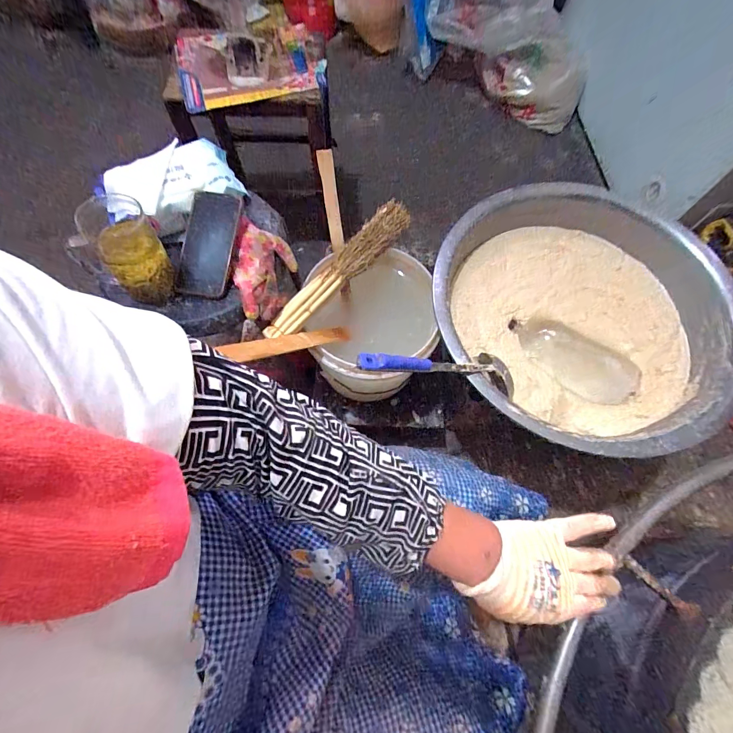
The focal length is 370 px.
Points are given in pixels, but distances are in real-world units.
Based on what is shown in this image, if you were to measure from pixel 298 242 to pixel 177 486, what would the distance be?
1.040m

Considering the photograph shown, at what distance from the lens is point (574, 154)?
140.7cm

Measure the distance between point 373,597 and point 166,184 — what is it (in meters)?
0.648

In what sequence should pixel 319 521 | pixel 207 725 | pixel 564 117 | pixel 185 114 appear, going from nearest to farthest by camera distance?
pixel 319 521 < pixel 207 725 < pixel 185 114 < pixel 564 117

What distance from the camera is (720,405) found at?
59.5cm

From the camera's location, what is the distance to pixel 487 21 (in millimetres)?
1309

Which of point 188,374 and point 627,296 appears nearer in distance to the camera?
point 188,374

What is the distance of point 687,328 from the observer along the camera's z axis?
0.719 meters

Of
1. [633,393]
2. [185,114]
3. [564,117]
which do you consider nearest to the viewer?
[633,393]

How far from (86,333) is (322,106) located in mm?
862

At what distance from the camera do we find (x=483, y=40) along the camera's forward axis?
1.359 metres

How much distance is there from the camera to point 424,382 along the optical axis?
0.793 metres

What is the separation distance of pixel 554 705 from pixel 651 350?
2.011 ft

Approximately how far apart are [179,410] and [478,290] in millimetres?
642

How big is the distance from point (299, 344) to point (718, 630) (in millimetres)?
573

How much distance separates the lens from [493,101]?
1.352 m

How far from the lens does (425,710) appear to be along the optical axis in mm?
393

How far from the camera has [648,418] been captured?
67.3cm

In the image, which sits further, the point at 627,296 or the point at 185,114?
the point at 185,114

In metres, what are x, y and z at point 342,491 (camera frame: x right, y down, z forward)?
(-0.018, 0.095, 0.284)

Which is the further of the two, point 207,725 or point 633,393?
point 633,393

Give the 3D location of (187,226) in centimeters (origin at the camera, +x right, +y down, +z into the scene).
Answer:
(-28.0, -22.0, 58.9)

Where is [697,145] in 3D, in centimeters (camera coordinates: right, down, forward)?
(118.4, -79.1, 134.0)
